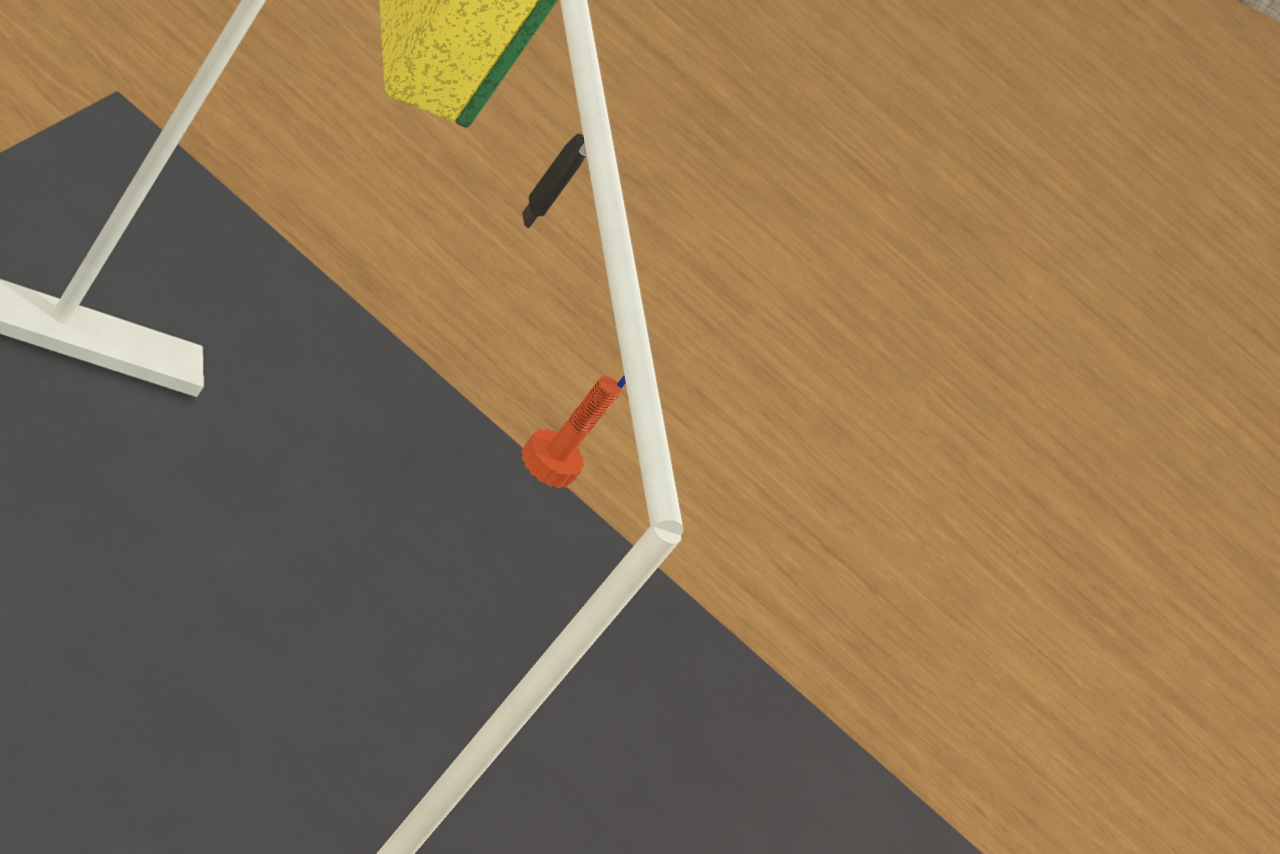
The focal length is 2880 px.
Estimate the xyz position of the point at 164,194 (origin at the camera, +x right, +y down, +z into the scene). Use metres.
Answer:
(-0.263, -0.129, 1.590)

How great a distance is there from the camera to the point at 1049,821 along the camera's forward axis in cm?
276.3

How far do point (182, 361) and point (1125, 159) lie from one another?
2529 mm

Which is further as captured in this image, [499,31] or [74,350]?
[74,350]

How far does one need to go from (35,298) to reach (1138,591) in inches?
74.40

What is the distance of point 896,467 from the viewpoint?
3.033 m

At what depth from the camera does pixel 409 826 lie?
2.992ft

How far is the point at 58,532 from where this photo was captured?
4.503 feet

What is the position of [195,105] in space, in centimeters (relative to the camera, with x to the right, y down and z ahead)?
(-21.1, -15.3, 136.6)

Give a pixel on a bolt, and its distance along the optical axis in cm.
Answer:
(560, 447), 89.5 cm

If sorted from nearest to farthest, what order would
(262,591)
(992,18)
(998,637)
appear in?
(262,591) → (998,637) → (992,18)

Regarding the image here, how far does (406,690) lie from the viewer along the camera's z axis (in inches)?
56.27

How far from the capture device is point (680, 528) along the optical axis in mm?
831

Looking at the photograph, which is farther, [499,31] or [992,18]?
[992,18]

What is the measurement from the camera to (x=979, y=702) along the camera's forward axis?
283.1cm

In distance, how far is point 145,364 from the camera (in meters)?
1.469

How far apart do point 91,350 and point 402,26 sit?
385 mm

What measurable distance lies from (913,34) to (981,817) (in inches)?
53.34
